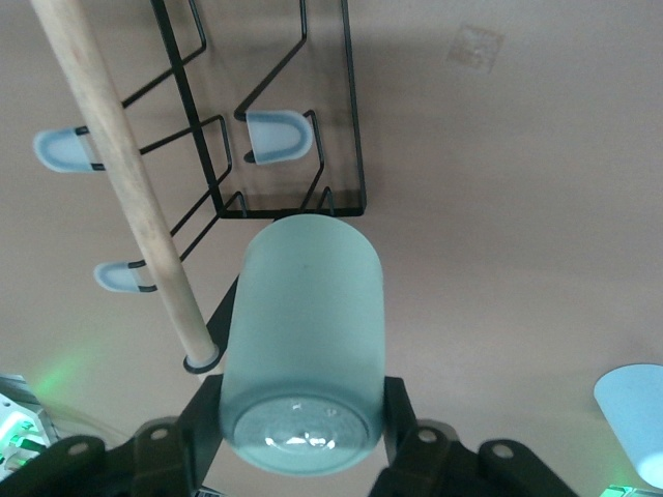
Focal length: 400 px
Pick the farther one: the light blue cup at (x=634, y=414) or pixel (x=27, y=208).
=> pixel (x=27, y=208)
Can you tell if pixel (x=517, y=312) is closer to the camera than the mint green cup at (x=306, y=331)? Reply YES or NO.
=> NO
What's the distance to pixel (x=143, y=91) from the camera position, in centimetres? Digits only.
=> 28
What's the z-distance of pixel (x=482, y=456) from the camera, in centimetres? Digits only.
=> 10
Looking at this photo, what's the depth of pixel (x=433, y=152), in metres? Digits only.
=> 0.30
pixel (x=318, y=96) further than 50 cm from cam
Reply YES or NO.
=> NO
